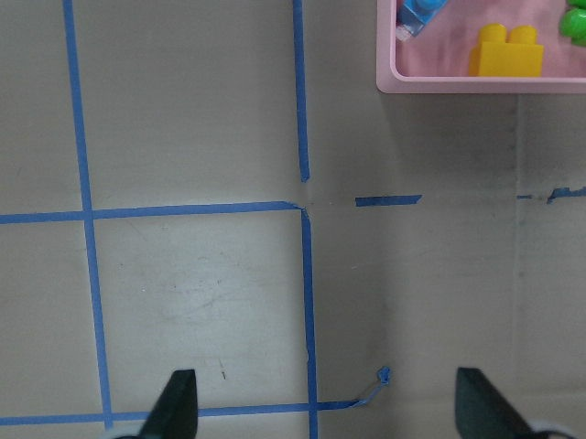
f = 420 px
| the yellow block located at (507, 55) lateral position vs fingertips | right: 19.9 centimeters |
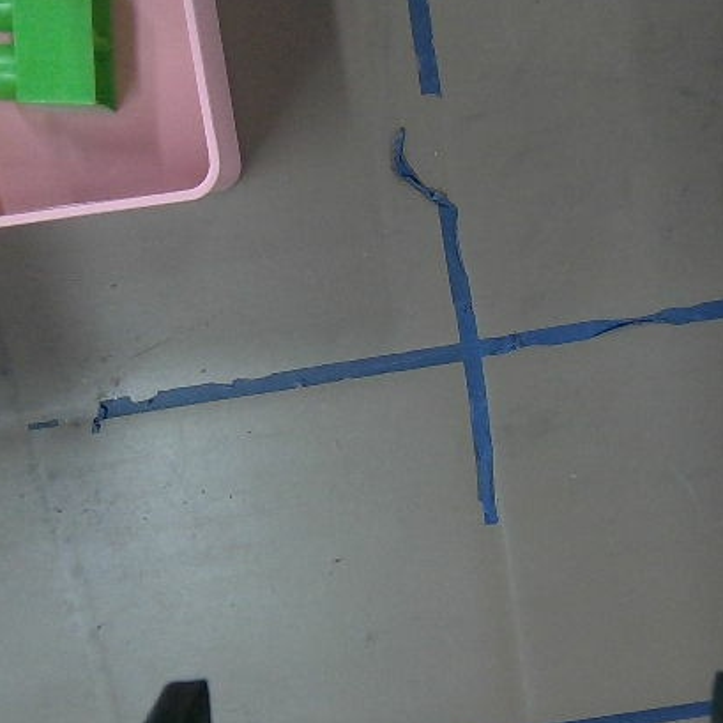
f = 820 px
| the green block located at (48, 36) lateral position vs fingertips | left: 17.7 centimeters |
